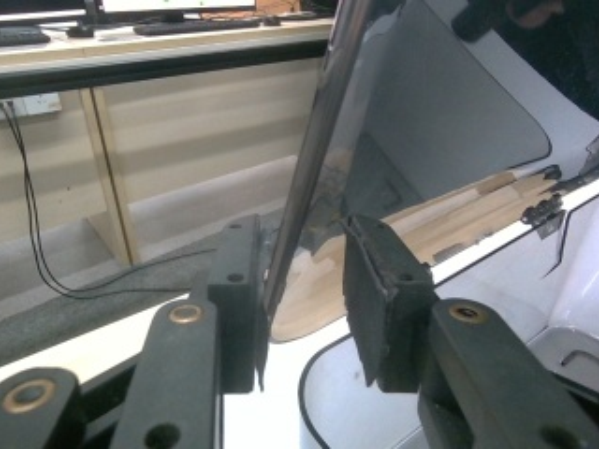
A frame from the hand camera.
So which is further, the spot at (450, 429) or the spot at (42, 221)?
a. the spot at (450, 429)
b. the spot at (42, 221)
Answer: b. the spot at (42, 221)
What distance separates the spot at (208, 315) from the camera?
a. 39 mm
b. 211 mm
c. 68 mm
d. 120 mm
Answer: c. 68 mm
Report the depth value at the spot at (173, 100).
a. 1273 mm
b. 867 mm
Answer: a. 1273 mm
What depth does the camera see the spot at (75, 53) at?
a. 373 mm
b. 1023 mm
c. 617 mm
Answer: b. 1023 mm
